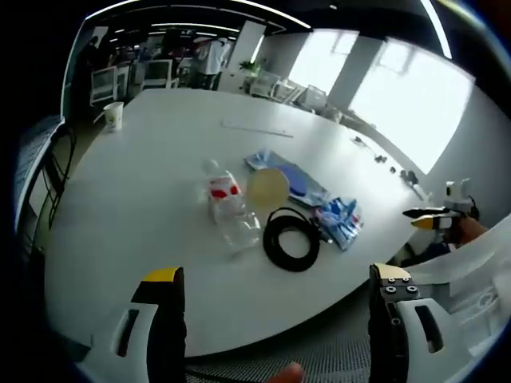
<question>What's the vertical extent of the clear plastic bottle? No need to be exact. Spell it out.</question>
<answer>Six centimetres</answer>
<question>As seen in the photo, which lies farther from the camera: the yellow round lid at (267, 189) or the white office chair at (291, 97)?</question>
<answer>The white office chair</answer>
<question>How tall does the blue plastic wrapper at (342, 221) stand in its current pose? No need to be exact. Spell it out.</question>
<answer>Three centimetres</answer>
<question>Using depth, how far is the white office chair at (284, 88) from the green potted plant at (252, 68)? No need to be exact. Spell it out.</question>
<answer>Eighty centimetres</answer>
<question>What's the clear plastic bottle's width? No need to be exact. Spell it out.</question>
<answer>Five centimetres</answer>
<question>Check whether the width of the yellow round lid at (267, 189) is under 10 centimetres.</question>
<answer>Yes</answer>
